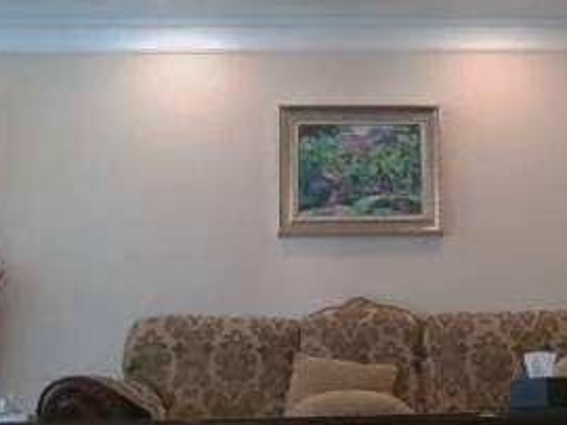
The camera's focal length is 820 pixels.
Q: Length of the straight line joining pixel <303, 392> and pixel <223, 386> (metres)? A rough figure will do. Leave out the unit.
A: 0.4
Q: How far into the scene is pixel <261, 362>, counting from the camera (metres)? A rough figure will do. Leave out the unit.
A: 3.6
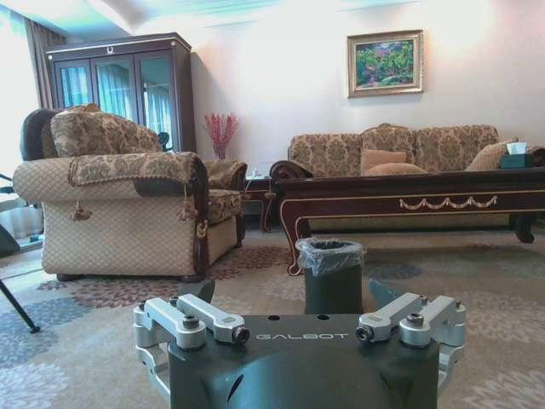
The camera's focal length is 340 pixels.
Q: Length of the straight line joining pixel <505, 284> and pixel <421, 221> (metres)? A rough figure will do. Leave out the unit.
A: 1.4
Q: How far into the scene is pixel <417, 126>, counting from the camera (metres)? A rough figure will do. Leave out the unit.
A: 3.7
